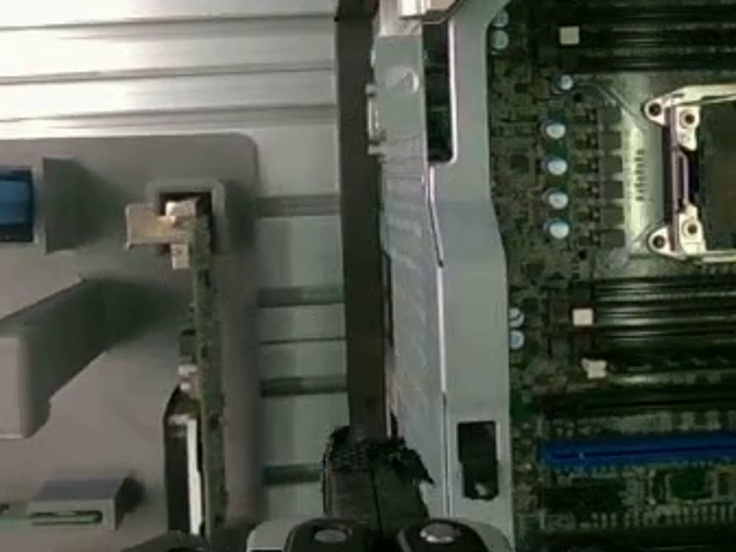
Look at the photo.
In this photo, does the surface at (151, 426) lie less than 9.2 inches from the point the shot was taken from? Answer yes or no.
No.
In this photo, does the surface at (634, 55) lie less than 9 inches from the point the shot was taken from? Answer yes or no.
No.
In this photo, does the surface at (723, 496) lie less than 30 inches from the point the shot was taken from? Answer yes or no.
Yes.
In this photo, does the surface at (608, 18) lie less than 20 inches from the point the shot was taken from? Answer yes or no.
Yes.
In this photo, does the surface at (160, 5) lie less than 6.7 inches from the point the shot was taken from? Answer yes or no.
No.
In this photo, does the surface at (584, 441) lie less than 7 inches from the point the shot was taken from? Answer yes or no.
No.
